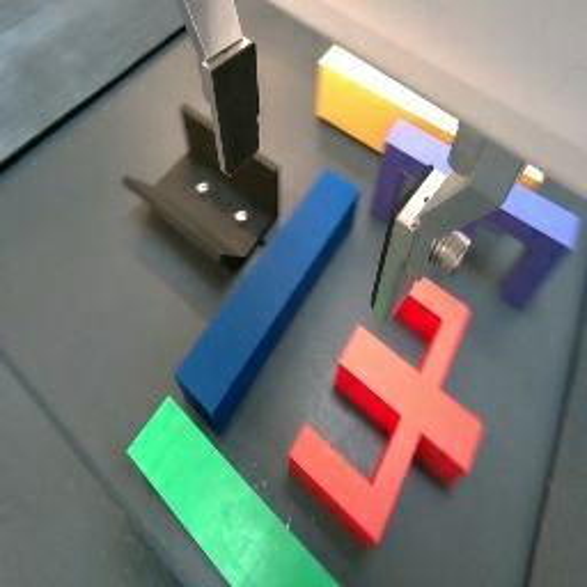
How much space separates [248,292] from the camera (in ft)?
0.926

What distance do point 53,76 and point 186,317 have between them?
28.4cm

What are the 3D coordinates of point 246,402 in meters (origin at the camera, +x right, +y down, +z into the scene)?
(-0.032, 0.065, 0.283)

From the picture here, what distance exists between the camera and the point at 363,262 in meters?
0.344

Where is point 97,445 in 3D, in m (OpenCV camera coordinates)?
(-0.142, 0.086, 0.267)

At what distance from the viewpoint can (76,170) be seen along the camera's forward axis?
15.20 inches

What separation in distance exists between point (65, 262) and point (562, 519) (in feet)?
1.404

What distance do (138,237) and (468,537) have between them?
336 millimetres

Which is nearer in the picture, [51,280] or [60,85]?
[51,280]

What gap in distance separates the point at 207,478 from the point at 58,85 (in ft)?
1.272

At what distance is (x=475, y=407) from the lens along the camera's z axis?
0.286 meters

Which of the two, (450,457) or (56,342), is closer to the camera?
(450,457)

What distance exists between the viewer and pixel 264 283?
11.27 inches

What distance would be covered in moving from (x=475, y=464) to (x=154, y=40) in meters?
0.519

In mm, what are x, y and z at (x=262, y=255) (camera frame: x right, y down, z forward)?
(-20, -23, 297)

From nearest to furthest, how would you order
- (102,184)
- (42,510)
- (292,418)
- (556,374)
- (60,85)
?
1. (42,510)
2. (292,418)
3. (556,374)
4. (102,184)
5. (60,85)

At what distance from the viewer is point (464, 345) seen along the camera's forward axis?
309mm

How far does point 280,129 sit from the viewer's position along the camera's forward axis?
0.422 meters

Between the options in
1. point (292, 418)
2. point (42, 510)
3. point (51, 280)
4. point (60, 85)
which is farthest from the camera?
point (60, 85)

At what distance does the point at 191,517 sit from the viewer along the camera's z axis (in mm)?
214

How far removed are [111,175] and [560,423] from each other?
1.489ft

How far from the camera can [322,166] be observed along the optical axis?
1.304 feet

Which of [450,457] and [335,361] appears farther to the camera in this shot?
[335,361]
